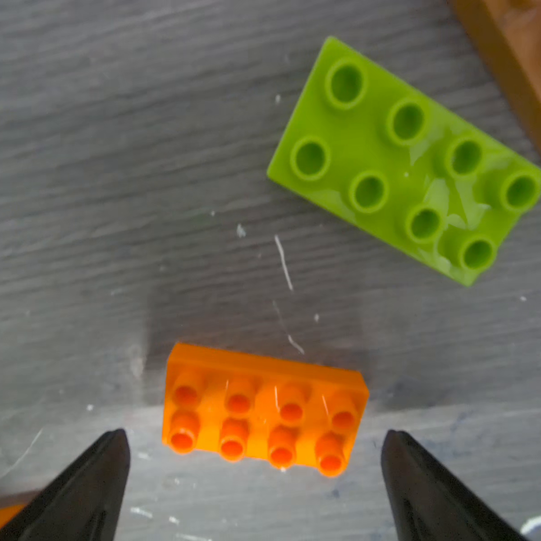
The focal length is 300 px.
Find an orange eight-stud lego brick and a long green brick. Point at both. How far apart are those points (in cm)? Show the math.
Orange eight-stud lego brick: pixel (254, 406), depth ≈ 9.2 cm
Long green brick: pixel (377, 153), depth ≈ 7.2 cm
Difference in the image plane ≈ 7.1 cm
Depth difference = 9.2 - 7.2 = 2.0 cm
Straight-line distance = √(difference in the image plane² + depth difference²) = √(7.1² + 2.0²) = 7.4 cm
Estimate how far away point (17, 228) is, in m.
0.090
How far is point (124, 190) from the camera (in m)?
0.086
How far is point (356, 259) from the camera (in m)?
0.089
